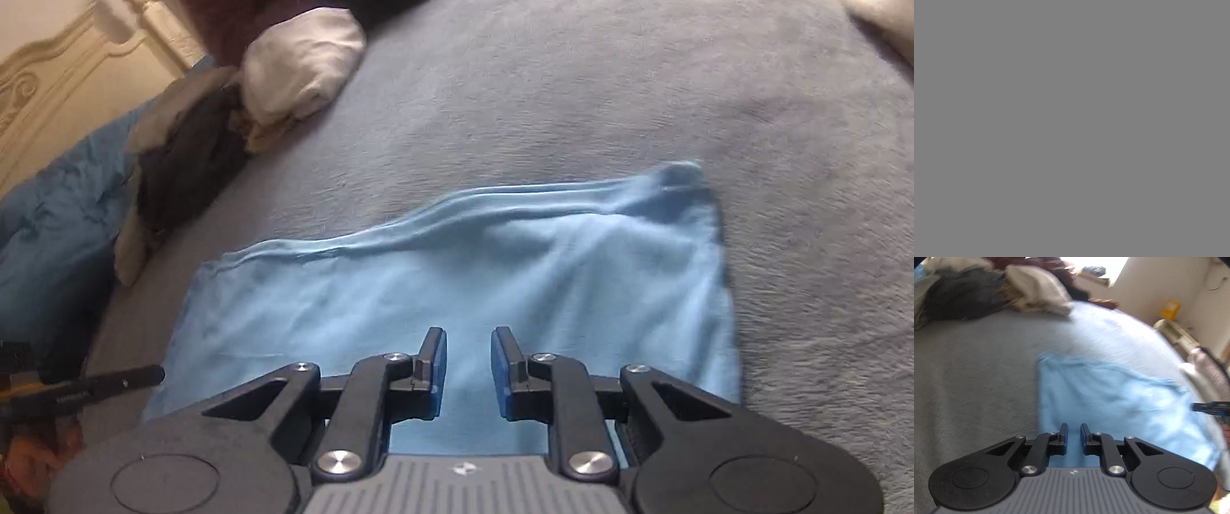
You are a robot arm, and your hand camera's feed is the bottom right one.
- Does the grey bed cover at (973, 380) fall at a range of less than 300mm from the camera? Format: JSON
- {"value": true}
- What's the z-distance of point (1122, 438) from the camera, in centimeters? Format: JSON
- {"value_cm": 18.3}
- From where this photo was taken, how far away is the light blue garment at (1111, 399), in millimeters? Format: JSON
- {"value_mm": 221}
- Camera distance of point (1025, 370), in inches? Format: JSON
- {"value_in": 8.1}
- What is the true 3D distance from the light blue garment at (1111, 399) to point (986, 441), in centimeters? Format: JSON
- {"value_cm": 18.0}
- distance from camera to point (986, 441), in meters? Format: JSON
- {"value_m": 0.121}
